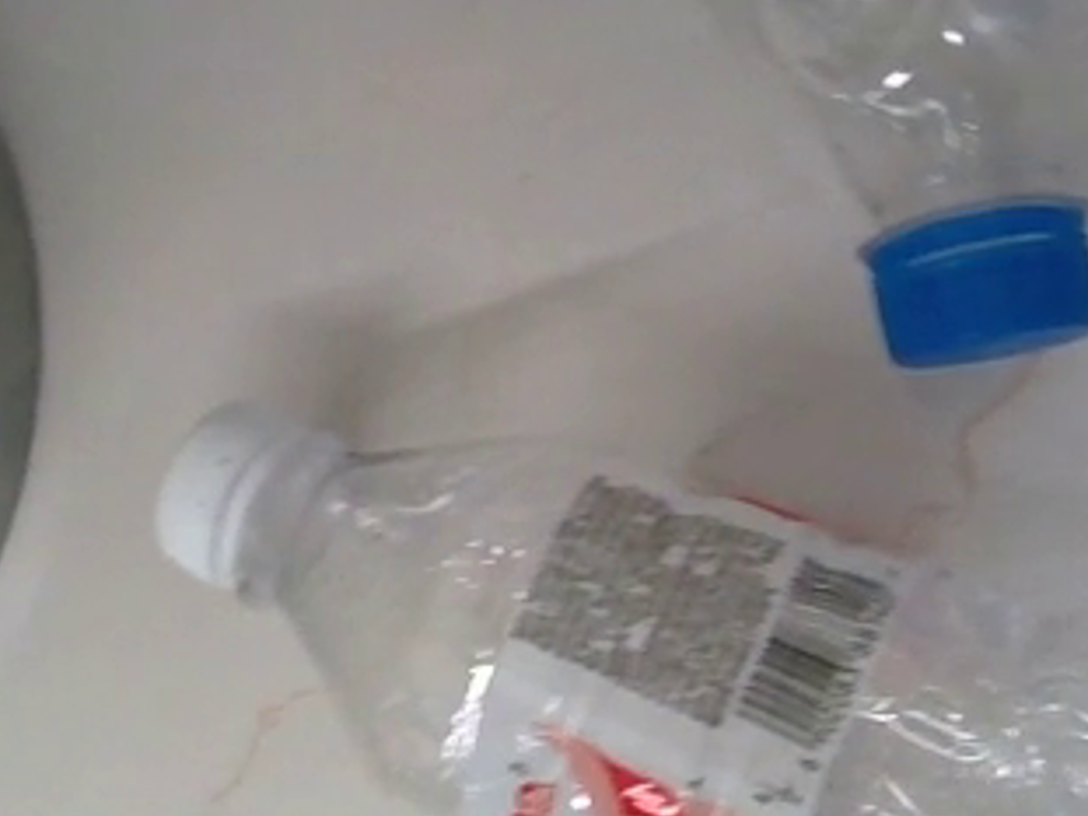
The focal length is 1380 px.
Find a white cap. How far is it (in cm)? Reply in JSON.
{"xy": [243, 450], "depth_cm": 23.3}
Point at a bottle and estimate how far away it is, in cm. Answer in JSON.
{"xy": [732, 723], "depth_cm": 18.0}
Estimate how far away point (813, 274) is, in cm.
23.9
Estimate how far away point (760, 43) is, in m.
0.200
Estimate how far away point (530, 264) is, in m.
0.260
